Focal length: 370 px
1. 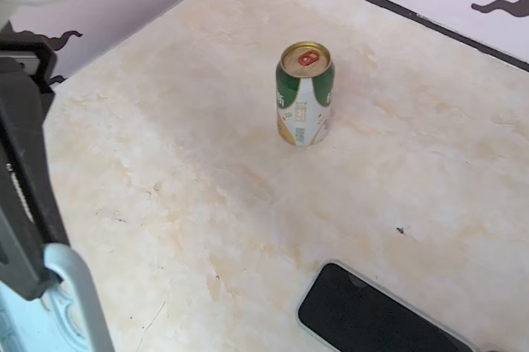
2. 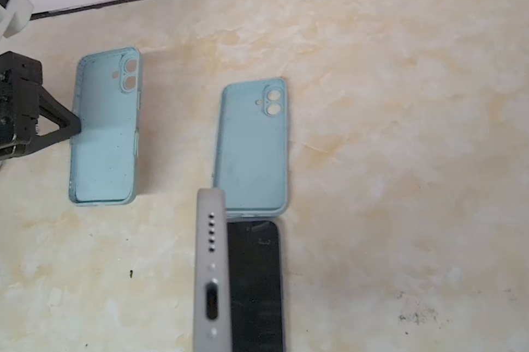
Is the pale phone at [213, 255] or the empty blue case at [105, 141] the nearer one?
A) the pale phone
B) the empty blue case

A)

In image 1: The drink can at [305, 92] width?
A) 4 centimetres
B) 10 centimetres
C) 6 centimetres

C)

